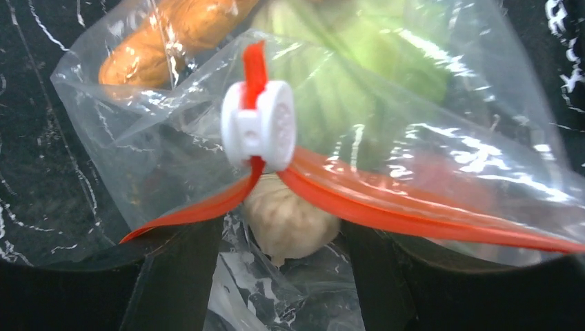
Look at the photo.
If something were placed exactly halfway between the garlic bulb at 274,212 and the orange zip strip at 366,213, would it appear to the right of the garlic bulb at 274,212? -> yes
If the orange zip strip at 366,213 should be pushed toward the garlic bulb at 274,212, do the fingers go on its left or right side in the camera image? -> right
